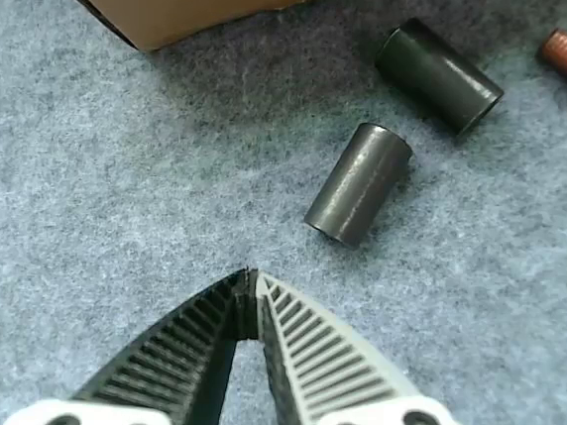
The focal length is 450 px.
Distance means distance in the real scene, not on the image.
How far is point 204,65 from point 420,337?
10.5 centimetres

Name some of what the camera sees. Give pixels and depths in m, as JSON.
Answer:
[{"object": "loose bolt", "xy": [566, 53], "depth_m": 0.124}, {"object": "loose sleeve", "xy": [360, 182], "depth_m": 0.122}]

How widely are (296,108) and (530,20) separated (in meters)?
0.071

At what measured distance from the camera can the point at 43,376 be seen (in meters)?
0.140

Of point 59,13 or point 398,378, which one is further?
point 59,13

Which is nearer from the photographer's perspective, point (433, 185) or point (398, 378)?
point (398, 378)

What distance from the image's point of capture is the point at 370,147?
12.3 cm

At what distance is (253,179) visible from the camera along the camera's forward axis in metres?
0.138

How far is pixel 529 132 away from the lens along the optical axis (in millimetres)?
130

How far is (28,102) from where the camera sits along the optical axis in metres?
0.147

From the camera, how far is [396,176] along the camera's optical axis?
125 millimetres

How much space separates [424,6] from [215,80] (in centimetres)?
6.6

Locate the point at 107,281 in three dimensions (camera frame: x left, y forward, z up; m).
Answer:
(0.055, 0.140, -0.022)

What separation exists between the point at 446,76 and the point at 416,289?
2.35 inches

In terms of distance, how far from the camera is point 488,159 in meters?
0.131

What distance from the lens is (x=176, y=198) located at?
14.0 centimetres

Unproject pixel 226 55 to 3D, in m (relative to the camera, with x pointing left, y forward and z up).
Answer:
(0.018, 0.141, 0.049)

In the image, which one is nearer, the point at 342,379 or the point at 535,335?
the point at 342,379
